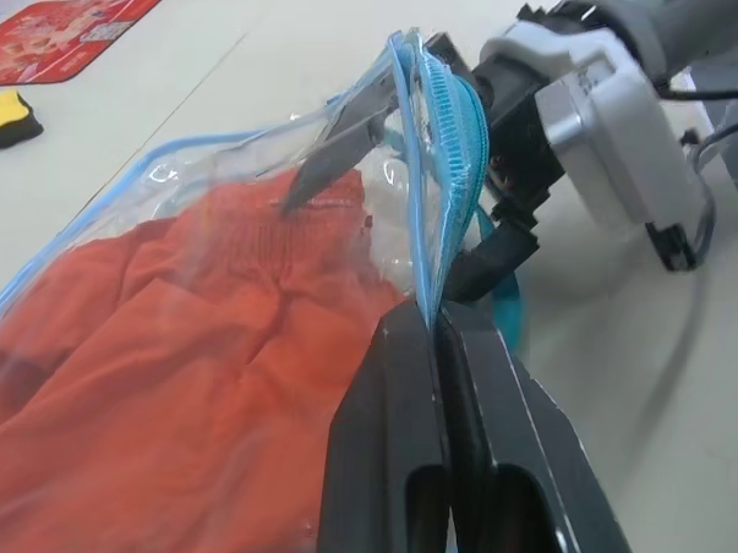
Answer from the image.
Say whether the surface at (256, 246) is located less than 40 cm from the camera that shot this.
yep
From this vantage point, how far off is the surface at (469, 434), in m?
0.062 m
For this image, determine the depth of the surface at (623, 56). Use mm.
137 mm
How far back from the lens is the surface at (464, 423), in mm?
64 mm
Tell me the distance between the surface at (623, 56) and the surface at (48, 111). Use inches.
19.2 in
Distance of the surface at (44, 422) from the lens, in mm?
175 mm
